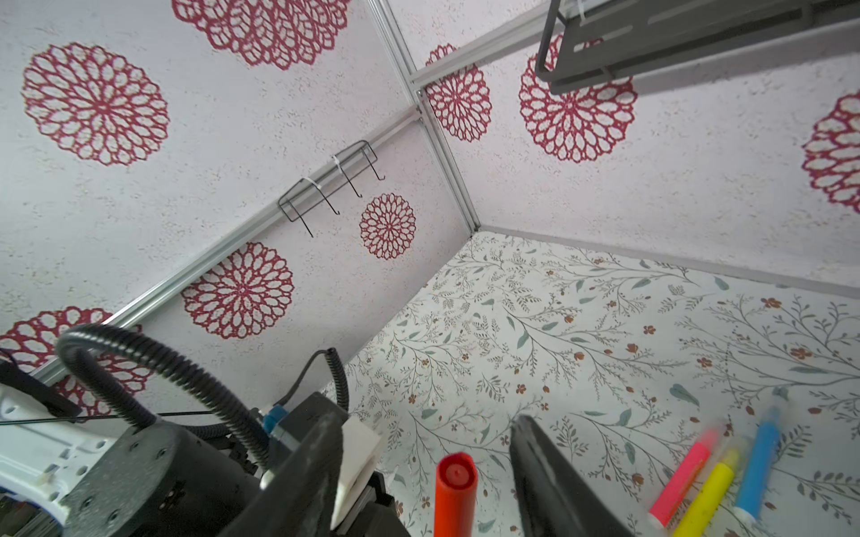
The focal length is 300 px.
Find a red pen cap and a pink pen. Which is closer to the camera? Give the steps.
Red pen cap: at (455, 470), depth ≈ 11.9 cm
Pink pen: at (667, 504), depth ≈ 31.3 cm
Comparison: 11.9 < 31.3
Answer: red pen cap
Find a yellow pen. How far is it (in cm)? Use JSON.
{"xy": [703, 508], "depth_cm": 29.9}
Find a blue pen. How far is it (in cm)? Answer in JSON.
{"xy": [750, 493], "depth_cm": 29.2}
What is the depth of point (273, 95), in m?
0.621
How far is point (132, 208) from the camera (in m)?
0.534
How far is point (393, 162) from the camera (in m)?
0.793
